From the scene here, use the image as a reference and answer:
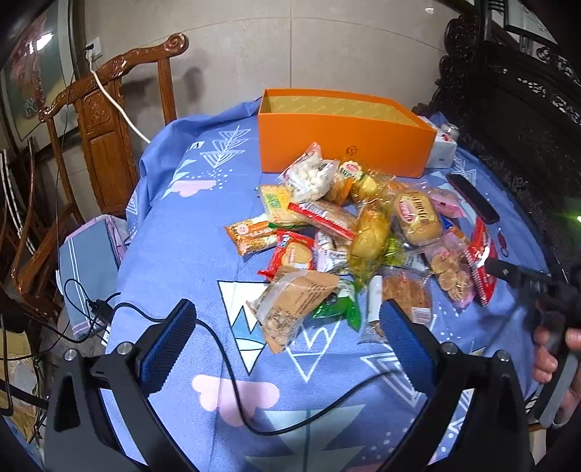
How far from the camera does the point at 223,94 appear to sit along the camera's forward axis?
0.557 m

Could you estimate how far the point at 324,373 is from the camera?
0.183 m

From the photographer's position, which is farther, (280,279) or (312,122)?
(312,122)

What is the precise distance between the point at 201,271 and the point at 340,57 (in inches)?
25.78

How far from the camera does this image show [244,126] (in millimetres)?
560

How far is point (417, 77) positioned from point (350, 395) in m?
0.822

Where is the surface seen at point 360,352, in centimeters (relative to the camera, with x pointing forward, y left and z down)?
(19.8, -7.4, 11.5)

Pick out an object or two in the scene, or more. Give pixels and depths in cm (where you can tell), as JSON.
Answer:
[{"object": "brown cracker packet", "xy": [294, 301], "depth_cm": 19.3}, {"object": "black cable", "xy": [227, 362]}, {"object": "white carton", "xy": [443, 148], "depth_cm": 39.5}, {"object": "open orange box", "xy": [344, 141], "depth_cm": 34.7}, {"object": "wooden chair", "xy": [109, 119]}, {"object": "black phone", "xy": [471, 199], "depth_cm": 36.2}]

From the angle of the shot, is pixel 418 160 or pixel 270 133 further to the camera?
pixel 418 160

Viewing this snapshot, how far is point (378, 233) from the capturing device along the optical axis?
8.77 inches

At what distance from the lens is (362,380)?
0.562 feet

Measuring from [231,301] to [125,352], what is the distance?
18.2 cm

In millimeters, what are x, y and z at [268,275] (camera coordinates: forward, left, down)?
(239, 20, 39)

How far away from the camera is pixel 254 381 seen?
0.181m

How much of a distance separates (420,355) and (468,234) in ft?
1.198

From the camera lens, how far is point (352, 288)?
0.705 ft

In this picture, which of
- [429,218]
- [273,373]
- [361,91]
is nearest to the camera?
[273,373]

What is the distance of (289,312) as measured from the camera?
0.194 meters
